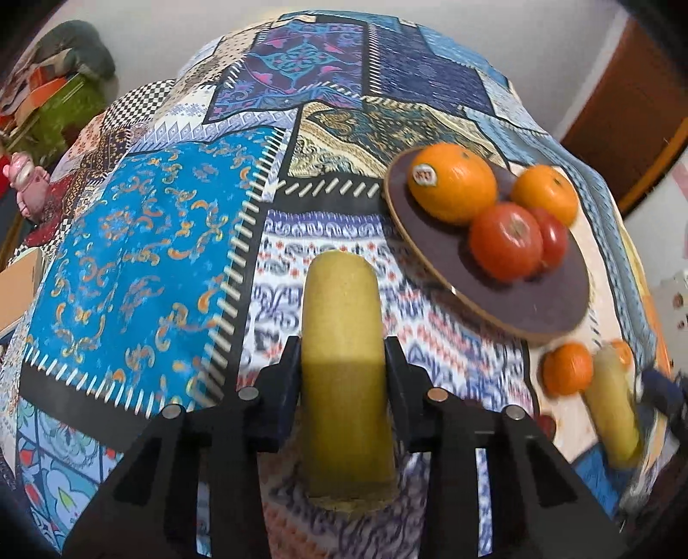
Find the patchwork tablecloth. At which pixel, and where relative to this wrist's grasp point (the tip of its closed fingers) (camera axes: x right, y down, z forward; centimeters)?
(142, 267), offset (-12.2, -4.1, -0.6)

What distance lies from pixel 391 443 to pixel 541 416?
0.332 ft

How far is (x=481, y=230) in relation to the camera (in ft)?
0.444

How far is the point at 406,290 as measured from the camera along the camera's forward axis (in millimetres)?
147

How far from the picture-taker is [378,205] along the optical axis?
176mm

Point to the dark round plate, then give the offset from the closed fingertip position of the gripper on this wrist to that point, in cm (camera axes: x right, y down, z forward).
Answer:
[538,301], offset (13.5, -1.8, 1.9)

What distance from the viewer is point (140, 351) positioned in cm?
10.0

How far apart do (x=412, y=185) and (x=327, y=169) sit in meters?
0.068

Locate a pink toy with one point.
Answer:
[28,185]

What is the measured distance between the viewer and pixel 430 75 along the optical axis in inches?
12.26

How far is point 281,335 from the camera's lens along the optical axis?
12.5 centimetres

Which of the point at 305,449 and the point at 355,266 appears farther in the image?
the point at 355,266

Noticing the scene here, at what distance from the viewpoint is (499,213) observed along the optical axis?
0.423ft

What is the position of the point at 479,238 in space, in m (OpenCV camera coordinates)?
(0.077, -0.022, 0.136)

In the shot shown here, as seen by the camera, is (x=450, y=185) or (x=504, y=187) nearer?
(x=450, y=185)

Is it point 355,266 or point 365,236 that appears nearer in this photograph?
point 355,266

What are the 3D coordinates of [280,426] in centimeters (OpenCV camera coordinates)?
(-1.9, 4.3, 6.7)

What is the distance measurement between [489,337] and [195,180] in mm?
239

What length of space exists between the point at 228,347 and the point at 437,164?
0.156 m

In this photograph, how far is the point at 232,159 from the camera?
0.634ft
